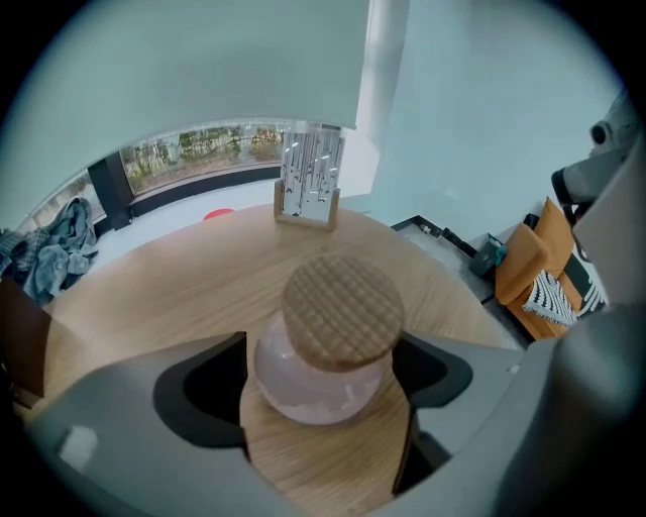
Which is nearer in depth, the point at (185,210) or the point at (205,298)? point at (205,298)
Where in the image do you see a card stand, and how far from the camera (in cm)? (308,187), 22.1 centimetres
